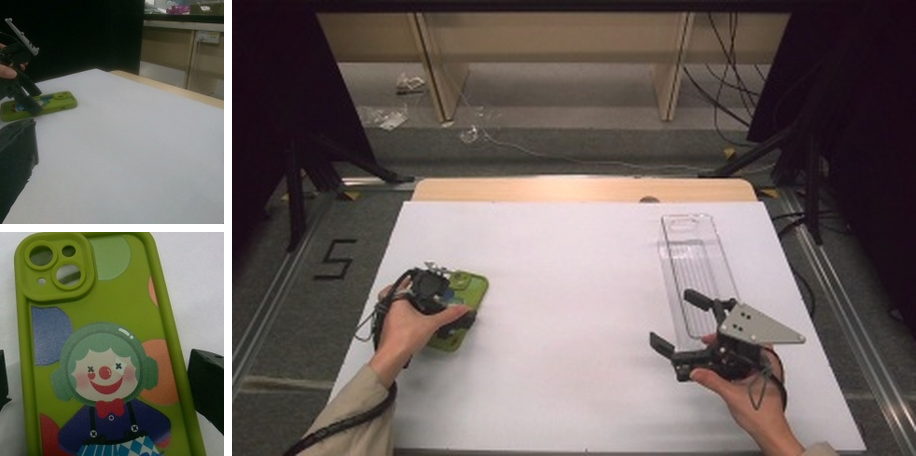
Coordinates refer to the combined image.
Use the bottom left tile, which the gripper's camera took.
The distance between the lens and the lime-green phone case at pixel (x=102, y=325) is 10.3 cm.
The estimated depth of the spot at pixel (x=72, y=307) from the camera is 10.3 cm.
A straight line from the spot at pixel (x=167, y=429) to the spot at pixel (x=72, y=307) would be 7.5 cm long.
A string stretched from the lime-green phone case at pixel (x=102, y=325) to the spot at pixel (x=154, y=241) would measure 5.7 cm.
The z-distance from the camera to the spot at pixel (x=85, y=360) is 9.7 cm.
